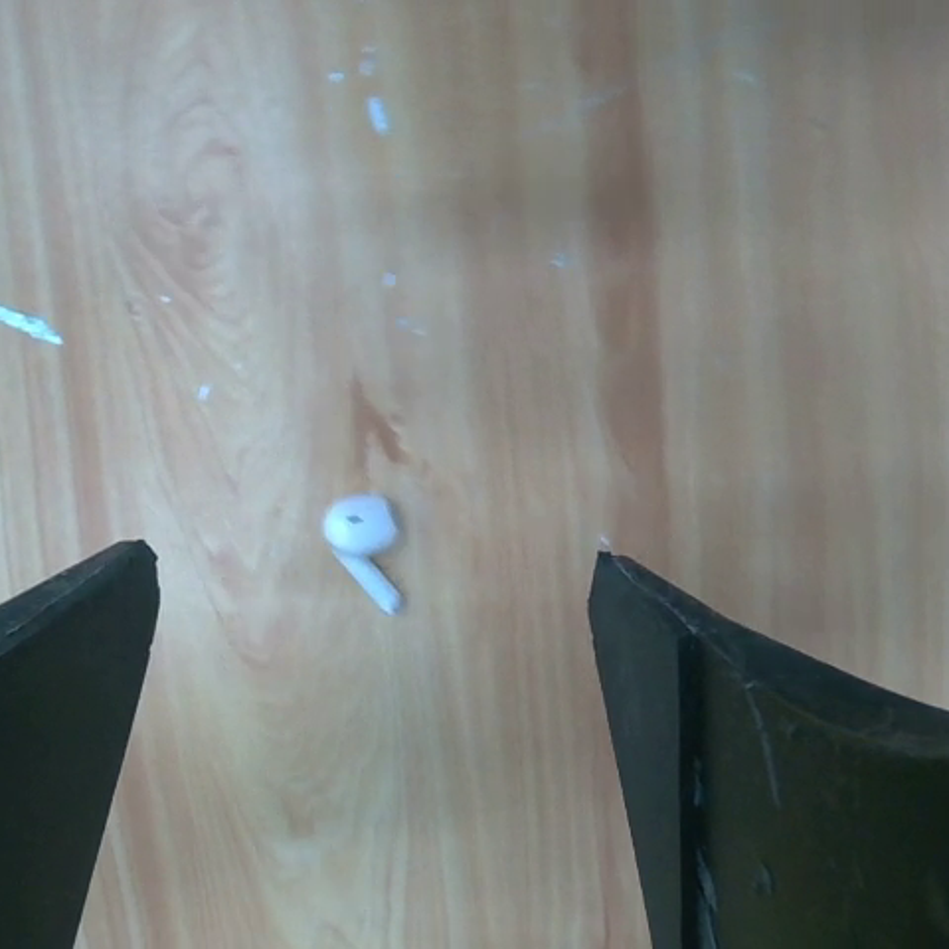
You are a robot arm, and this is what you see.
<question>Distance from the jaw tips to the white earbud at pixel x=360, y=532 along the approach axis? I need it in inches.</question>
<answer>1.6 inches from the fingertips.</answer>
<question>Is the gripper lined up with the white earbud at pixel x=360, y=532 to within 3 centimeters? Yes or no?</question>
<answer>no</answer>
